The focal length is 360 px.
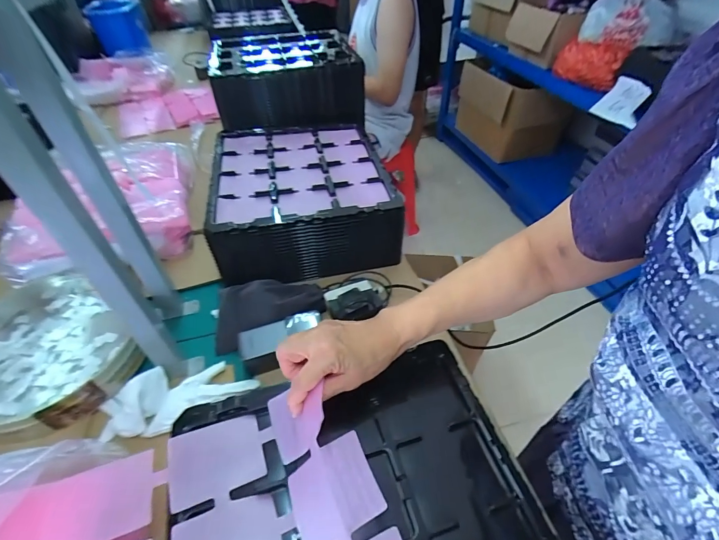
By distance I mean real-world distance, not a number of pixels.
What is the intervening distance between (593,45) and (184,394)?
1649 mm

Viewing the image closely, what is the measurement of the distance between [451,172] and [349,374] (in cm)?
185.5

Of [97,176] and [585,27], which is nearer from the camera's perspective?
[97,176]

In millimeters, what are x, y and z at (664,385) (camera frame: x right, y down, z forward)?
(184, 70, 214)

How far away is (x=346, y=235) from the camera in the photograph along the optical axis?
0.627 metres

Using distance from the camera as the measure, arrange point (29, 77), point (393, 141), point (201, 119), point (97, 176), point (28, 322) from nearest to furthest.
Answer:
point (29, 77)
point (97, 176)
point (28, 322)
point (201, 119)
point (393, 141)

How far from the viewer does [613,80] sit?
4.106 ft

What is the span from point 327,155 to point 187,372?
48.6 cm

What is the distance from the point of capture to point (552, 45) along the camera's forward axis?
4.723 ft

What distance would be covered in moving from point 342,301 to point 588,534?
40.8 cm

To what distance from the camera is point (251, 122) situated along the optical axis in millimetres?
955

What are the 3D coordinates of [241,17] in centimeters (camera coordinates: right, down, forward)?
(-54.3, -116.6, 164.0)

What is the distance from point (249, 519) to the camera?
0.331m

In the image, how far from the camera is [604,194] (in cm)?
28.6

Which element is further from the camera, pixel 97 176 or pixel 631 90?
pixel 631 90

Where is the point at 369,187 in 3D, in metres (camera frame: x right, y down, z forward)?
(0.018, -0.153, 0.664)

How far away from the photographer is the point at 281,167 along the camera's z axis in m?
0.711

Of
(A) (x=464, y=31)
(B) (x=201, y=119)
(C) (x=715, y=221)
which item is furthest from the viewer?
(A) (x=464, y=31)

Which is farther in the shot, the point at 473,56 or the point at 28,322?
the point at 473,56

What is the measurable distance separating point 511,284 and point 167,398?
485mm

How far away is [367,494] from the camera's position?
30.8 cm

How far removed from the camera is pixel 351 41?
1.321 meters

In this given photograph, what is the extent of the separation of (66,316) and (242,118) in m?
0.611
